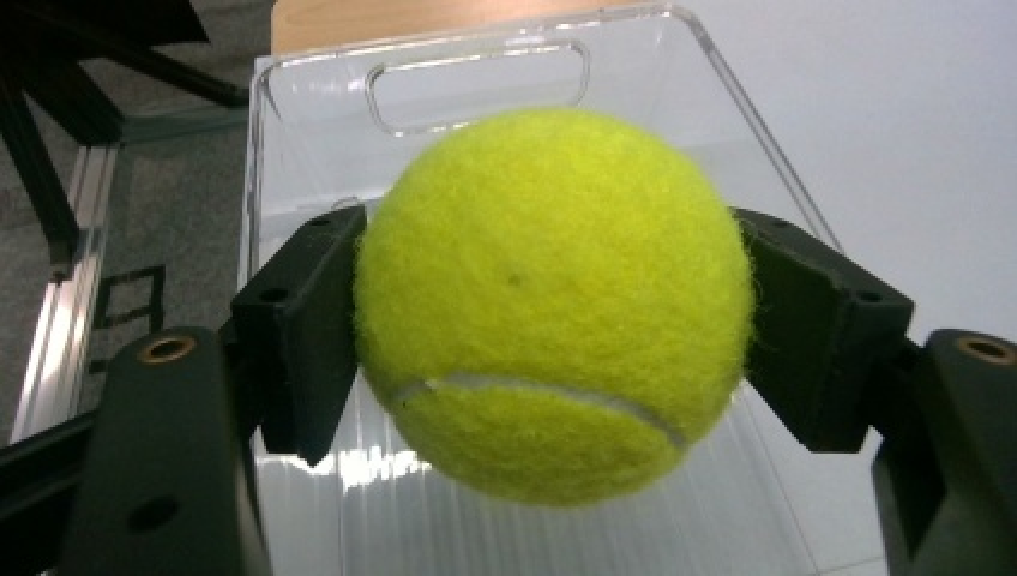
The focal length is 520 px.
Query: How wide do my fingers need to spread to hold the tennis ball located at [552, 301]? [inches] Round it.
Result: About 2 in
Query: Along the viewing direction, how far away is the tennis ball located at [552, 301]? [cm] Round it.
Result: About 6 cm
